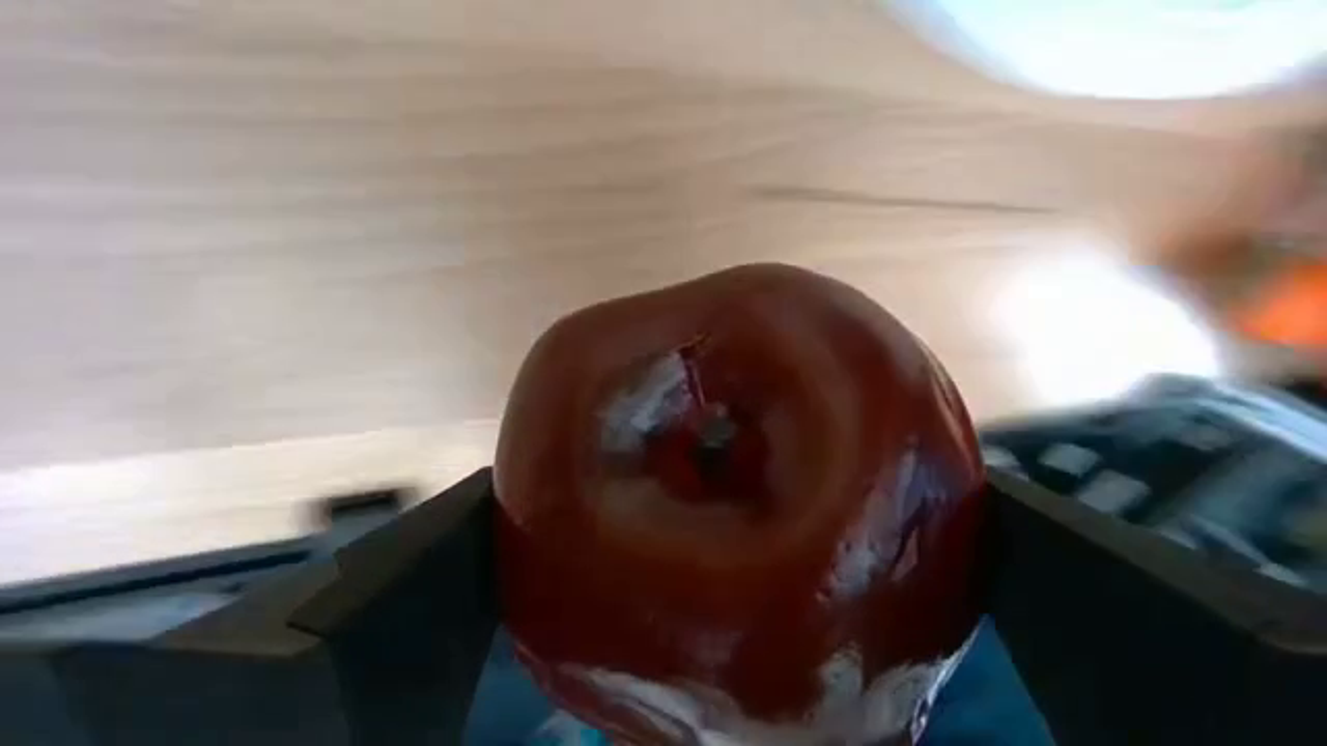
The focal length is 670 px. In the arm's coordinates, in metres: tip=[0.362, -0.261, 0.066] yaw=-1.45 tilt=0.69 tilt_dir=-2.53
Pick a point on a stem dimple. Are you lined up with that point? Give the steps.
Stem dimple: pixel (706, 432)
Where the gripper would land if lowered straight down: (604, 240)
Offset right in the picture ≈ -0.007 m (measured parallel to the ground, though from here the point appears right of the landing spot)
Offset up in the picture ≈ 0.027 m (measured parallel to the ground, though from here the point appears below the landing spot)
Picture right, in the arm's axes = (cos(yaw), sin(yaw)) = (cos(-1.45), sin(-1.45)) = (0.121, -0.993)
Picture up, in the arm's axes = (-sin(yaw), cos(yaw)) = (0.993, 0.121)
Move = offset right × picture right + offset up × picture up = -0.007 × (0.121, -0.993) + 0.027 × (0.993, 0.121) = (0.026, 0.010) m
Goal = tip + move = (0.362, -0.261) + (0.026, 0.010) = (0.388, -0.251) m
Length of the move = √(0.026² + 0.010²) = 0.028 m
Lined up (within 0.02 m)? 0.028 ≥ 0.02, so no
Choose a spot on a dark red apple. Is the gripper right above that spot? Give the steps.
Dark red apple: pixel (724, 488)
Where the gripper would land if lowered straight down: (604, 240)
Offset right in the picture ≈ -0.007 m (measured parallel to the ground, though from here the point appears right of the landing spot)
Offset up in the picture ≈ 0.025 m (measured parallel to the ground, though from here the point appears below the landing spot)
Picture right, in the arm's axes = (cos(yaw), sin(yaw)) = (cos(-1.45), sin(-1.45)) = (0.121, -0.993)
Picture up, in the arm's axes = (-sin(yaw), cos(yaw)) = (0.993, 0.121)
Move = offset right × picture right + offset up × picture up = -0.007 × (0.121, -0.993) + 0.025 × (0.993, 0.121) = (0.024, 0.010) m
Goal = tip + move = (0.362, -0.261) + (0.024, 0.010) = (0.386, -0.251) m
Length of the move = √(0.024² + 0.010²) = 0.026 m
Lined up (within 0.02 m)? 0.026 ≥ 0.02, so no
